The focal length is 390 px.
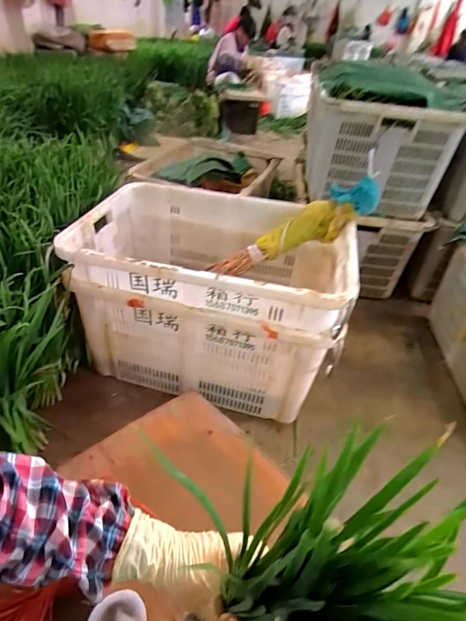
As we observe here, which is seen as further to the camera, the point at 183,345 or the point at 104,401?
the point at 104,401

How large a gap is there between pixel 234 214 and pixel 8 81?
158.2 cm

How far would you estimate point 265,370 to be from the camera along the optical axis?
2.944 feet

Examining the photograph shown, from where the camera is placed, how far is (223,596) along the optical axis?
1.160ft

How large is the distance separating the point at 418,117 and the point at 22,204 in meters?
1.05

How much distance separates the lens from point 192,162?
1.41 m

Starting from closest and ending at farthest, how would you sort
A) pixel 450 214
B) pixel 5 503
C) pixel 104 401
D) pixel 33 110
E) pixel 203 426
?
1. pixel 5 503
2. pixel 203 426
3. pixel 104 401
4. pixel 450 214
5. pixel 33 110

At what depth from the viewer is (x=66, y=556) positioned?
0.30 meters

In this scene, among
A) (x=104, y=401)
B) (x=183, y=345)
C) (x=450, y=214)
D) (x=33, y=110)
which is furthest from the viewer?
(x=33, y=110)

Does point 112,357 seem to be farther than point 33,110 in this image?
No

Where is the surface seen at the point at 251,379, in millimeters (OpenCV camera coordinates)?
(42, 167, 928)

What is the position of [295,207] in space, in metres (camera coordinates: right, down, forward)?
(0.165, -0.275, 1.058)

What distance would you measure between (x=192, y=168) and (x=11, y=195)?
65.9 centimetres

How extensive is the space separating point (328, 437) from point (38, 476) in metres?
0.77

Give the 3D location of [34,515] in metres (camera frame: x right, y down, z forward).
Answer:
(-0.165, 0.170, 0.306)

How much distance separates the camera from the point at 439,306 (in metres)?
1.33

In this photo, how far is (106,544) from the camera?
0.33 metres

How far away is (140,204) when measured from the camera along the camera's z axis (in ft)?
3.67

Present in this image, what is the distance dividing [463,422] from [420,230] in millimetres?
606

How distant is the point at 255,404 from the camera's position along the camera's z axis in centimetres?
97.5

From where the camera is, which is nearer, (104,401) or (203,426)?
(203,426)

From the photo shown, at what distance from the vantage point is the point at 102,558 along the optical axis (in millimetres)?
324

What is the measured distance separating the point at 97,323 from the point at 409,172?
100.0cm
